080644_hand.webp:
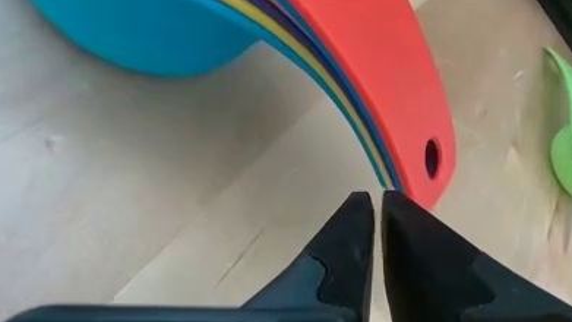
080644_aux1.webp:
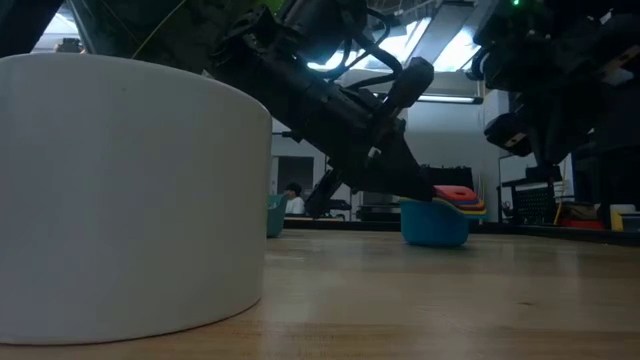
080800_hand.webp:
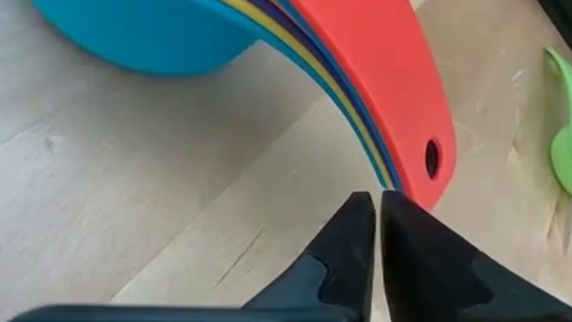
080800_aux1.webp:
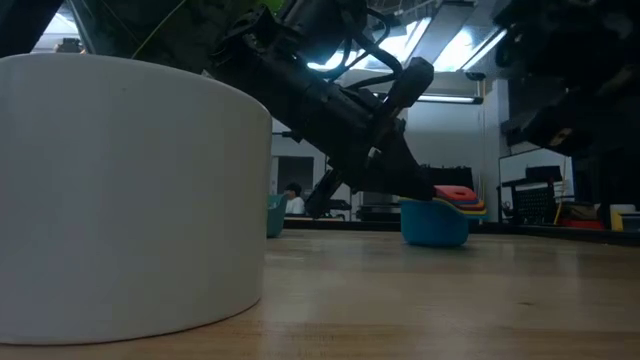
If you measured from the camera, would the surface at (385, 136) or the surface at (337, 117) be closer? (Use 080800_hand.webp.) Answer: surface at (385, 136)
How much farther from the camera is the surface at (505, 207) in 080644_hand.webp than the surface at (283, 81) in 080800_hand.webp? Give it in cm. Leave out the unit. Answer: 5.7
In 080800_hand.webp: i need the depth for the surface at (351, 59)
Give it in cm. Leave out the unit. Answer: 10.3
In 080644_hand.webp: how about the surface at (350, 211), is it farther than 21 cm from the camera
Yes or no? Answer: No
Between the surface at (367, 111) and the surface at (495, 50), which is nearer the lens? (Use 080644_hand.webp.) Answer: surface at (367, 111)
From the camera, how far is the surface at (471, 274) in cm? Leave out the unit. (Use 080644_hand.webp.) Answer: 6.6
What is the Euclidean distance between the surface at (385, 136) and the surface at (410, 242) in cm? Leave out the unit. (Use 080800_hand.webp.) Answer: 3.6
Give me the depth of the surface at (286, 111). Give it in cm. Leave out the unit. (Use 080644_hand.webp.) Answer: 17.5
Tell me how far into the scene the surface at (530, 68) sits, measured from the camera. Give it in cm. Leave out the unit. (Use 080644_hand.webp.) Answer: 30.4
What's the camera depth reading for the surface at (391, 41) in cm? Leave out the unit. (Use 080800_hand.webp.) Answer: 11.3
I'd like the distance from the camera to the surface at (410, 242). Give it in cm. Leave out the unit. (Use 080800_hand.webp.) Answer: 7.8
